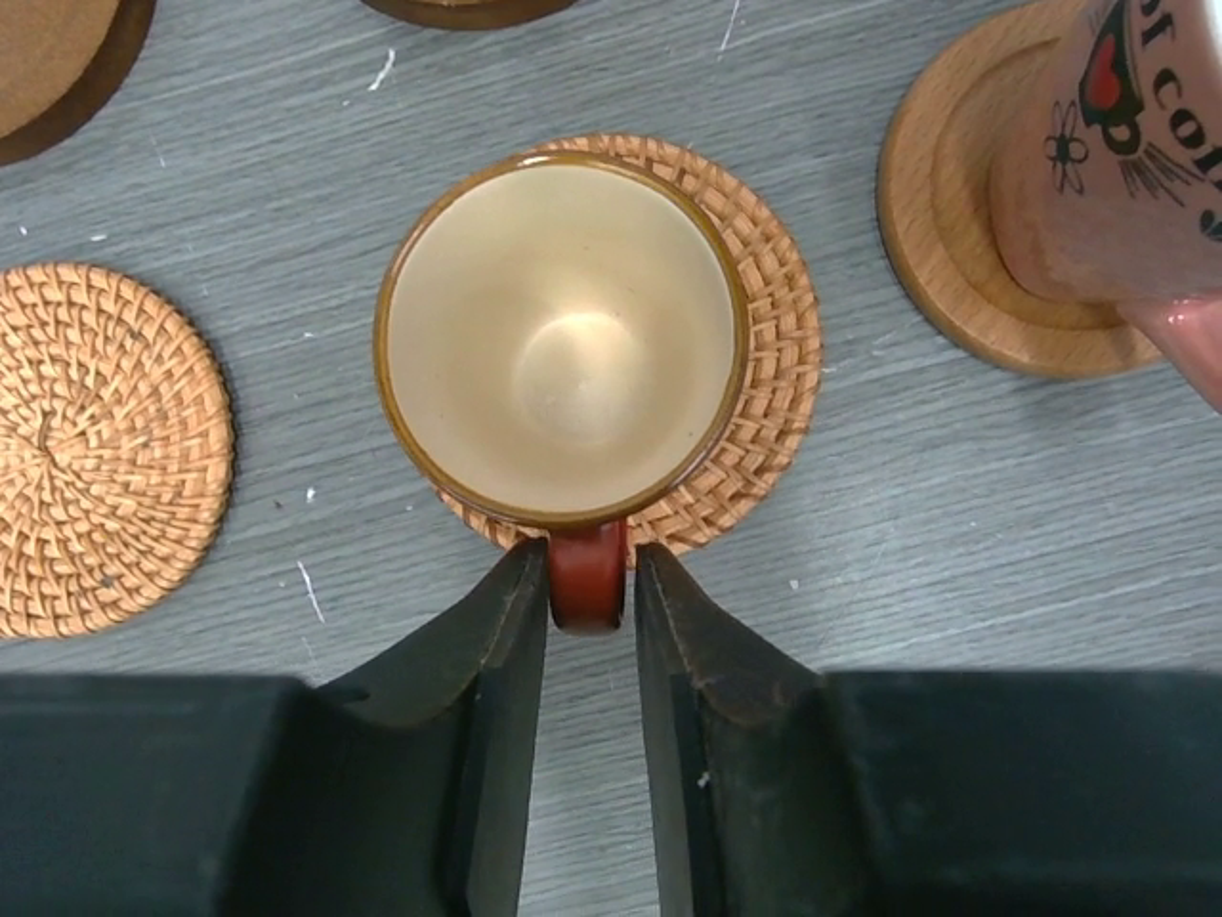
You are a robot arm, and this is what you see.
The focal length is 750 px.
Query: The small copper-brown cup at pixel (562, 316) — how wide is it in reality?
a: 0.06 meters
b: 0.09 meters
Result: a: 0.06 meters
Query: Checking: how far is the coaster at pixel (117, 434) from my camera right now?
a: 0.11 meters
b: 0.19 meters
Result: b: 0.19 meters
